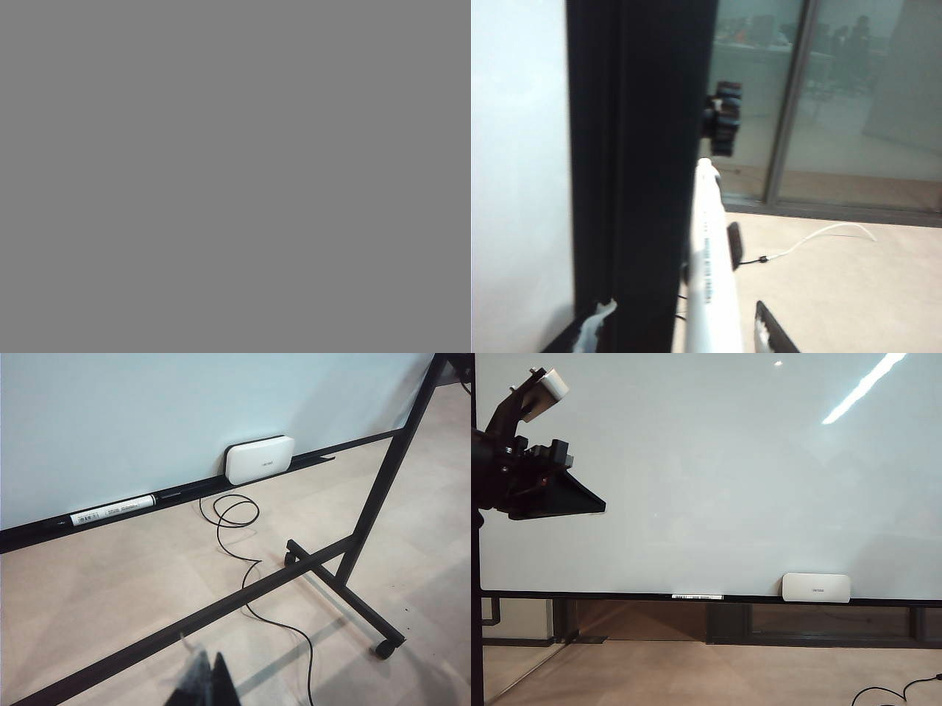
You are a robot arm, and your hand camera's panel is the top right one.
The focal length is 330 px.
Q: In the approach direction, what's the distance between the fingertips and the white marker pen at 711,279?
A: 0.5 cm
